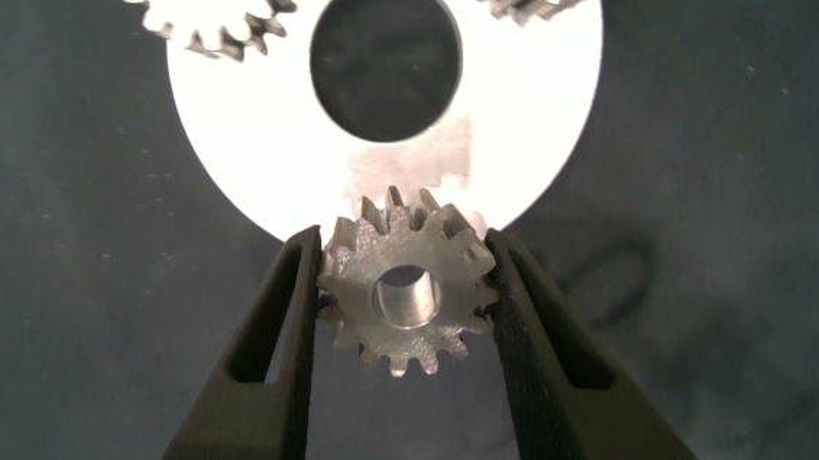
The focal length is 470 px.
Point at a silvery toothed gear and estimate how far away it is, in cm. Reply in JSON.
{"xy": [408, 259], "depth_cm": 10.4}
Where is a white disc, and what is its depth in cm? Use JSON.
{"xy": [290, 165], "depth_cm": 16.0}
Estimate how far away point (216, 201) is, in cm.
16.8
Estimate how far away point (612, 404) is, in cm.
7.3
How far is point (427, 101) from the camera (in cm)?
15.9
